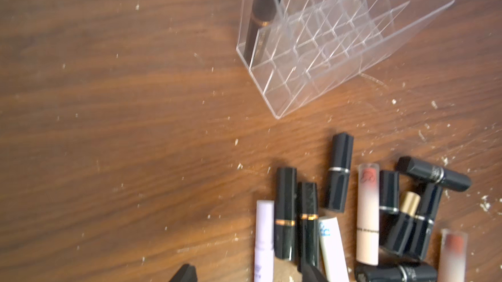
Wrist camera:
Tell me which way, left or right, the TCP should go for the black gold-banded lipstick @ column 285, row 201. Answer in a sentence.
Horizontally, the black gold-banded lipstick @ column 285, row 201 is offset from the gripper to the right.
How far is it from the fingertips to the white tube @ column 329, row 229? Reply in plain English.
Distance from the fingertips to the white tube @ column 329, row 229: 117 millimetres.
In gripper-forward terms, how far away is the black gold-banded lipstick @ column 285, row 201 from the tips? Answer in a sentence.
The remaining forward travel before the fingers are even with the black gold-banded lipstick @ column 285, row 201 is 82 millimetres.
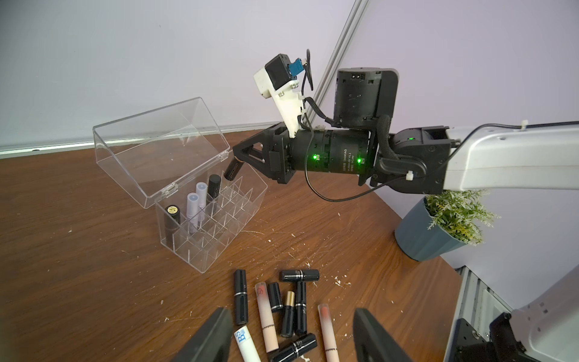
Tell me which way, left or right, the TCP should go for the white tube @ column 242, row 335. Answer in a sentence.
Horizontally, the white tube @ column 242, row 335 is offset from the gripper to the left.
How far is it from the fingertips to the frosted pink tube @ column 330, row 347? Reply in plain English.
Distance from the fingertips to the frosted pink tube @ column 330, row 347: 282 millimetres.
In gripper-forward terms, how far away is the white tube @ column 242, row 335 from the tips? Answer in a sentence.
The remaining forward travel before the fingers are even with the white tube @ column 242, row 335 is 109 millimetres.
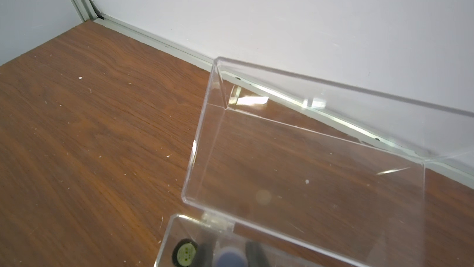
Tell me which way, left or right, the TCP should go for the lid. Answer in a sentence.
Horizontally, the lid is offset from the gripper to the right.
In gripper-forward terms, how far away is the lid from the tips? Answer in a sentence.
The remaining forward travel before the fingers are even with the lid is 163 millimetres.
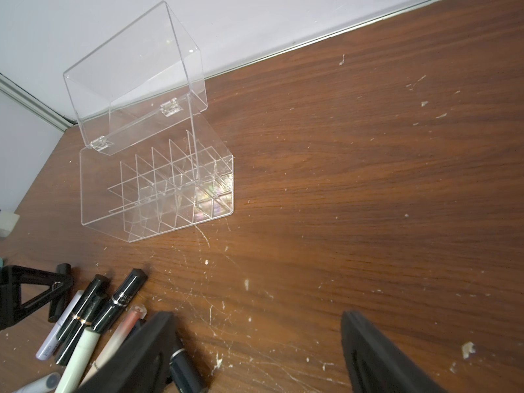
Tell me which way, left or right, the TCP should go for the white tube @ column 67, row 378. Answer in a sentence.
Horizontally, the white tube @ column 67, row 378 is offset from the gripper to the left.
In gripper-forward terms, how far away is the white tube @ column 67, row 378 from the tips? Answer in a sentence.
The remaining forward travel before the fingers are even with the white tube @ column 67, row 378 is 72 millimetres.
